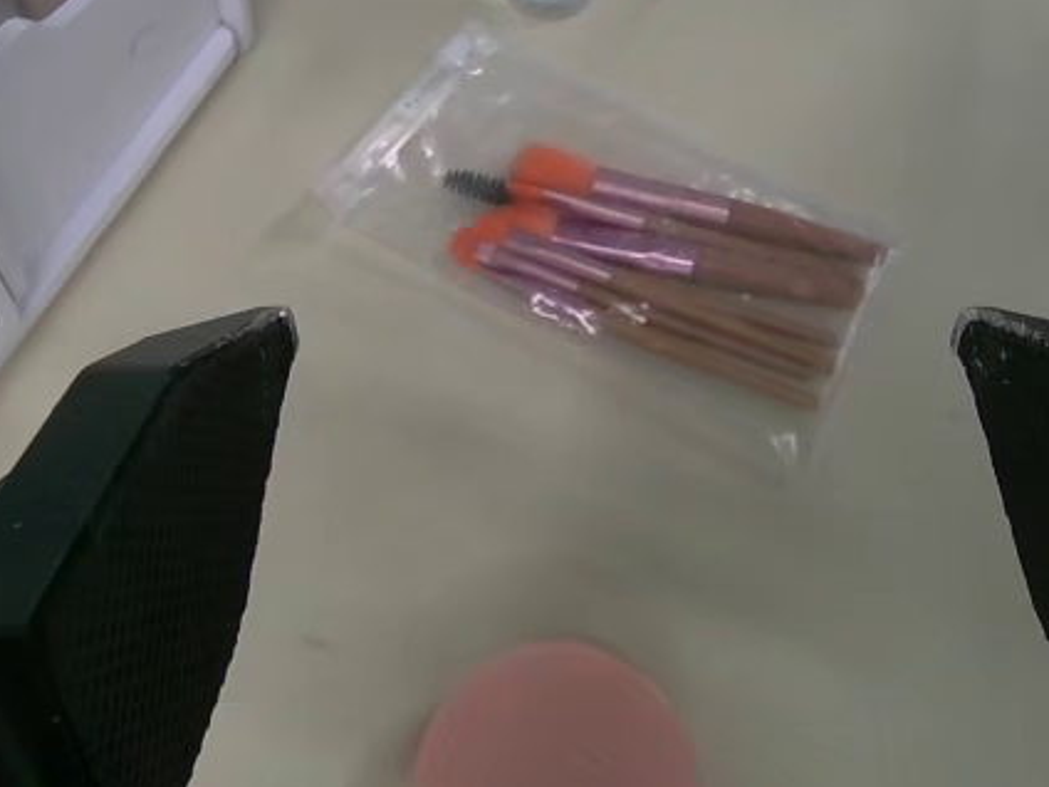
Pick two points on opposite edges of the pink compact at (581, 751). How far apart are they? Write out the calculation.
True span: about 5.3 cm
Opposite edges: (419, 751), (693, 751)
Span in the image = 693 - 419 = 274 px
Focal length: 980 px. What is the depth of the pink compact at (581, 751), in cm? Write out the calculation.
Depth = focal length * true span / span in the image = 980 * 5.3 / 274 = 19.0 cm
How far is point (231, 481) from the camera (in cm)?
8.2
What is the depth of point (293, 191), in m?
0.289
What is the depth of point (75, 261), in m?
0.242
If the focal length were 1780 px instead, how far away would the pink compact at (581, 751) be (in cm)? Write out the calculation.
Depth = focal length * true span / span in the image = 1780 * 5.3 / 274 = 34.4 cm
